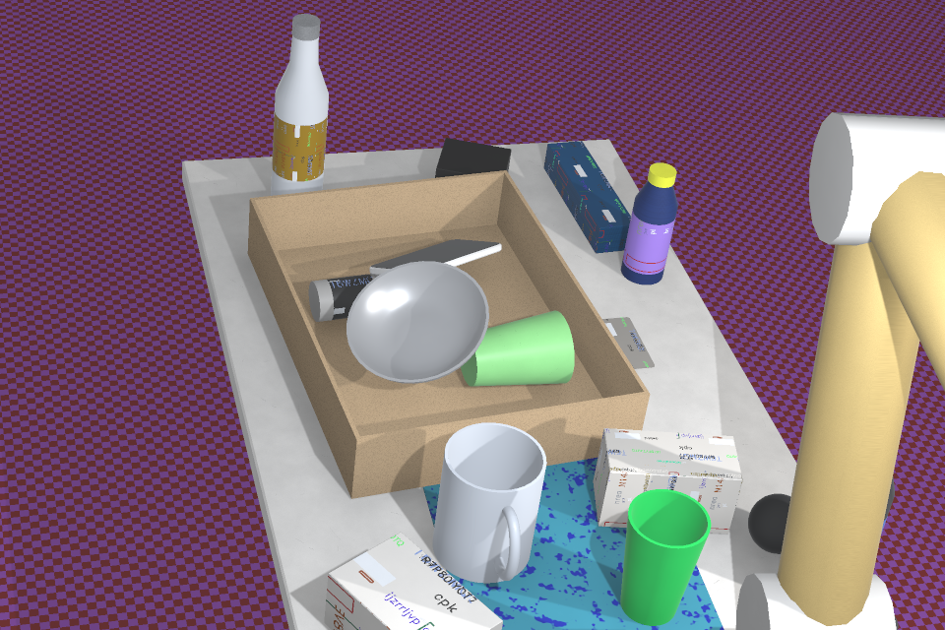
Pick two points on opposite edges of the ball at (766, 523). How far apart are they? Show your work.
Actual size ≈ 5.2 cm
Edges: (762, 548), (772, 494)
Apparent size = √((772 − 762)² + (548 − 494)²) = 55 px
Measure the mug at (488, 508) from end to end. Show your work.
Actual size ≈ 14.5 cm
Edges: (478, 582), (500, 423)
Apparent size = √((500 − 478)² + (582 − 423)²) = 161 px
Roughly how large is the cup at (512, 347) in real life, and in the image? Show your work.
Actual size ≈ 9.8 cm
Edges: (478, 349), (573, 346)
Apparent size = √((573 − 478)² + (349 − 346)²) = 95 px
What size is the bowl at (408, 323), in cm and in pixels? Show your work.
Actual size ≈ 14.4 cm
Edges: (347, 339), (487, 305)
Apparent size = √((487 − 347)² + (339 − 305)²) = 144 px
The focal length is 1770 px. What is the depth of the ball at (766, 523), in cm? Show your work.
Depth = focal length × actual size / apparent size = 1770 × 5.2 / 55 = 167.3 cm
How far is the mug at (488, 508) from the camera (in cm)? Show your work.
Depth = focal length × actual size / apparent size = 1770 × 14.5 / 161 = 159.4 cm
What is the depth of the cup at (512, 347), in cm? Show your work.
Depth = focal length × actual size / apparent size = 1770 × 9.8 / 95 = 182.6 cm
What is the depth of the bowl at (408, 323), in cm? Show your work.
Depth = focal length × actual size / apparent size = 1770 × 14.4 / 144 = 177.0 cm
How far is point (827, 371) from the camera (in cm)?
132.8
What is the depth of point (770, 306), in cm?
303.5
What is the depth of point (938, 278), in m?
1.181
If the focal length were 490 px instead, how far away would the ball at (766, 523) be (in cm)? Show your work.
Depth = focal length × actual size / apparent size = 490 × 5.2 / 55 = 46.3 cm
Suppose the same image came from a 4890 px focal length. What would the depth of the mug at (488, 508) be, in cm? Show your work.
Depth = focal length × actual size / apparent size = 4890 × 14.5 / 161 = 440.4 cm
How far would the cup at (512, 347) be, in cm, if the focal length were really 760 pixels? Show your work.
Depth = focal length × actual size / apparent size = 760 × 9.8 / 95 = 78.4 cm
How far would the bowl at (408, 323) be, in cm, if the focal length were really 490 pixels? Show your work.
Depth = focal length × actual size / apparent size = 490 × 14.4 / 144 = 49.0 cm
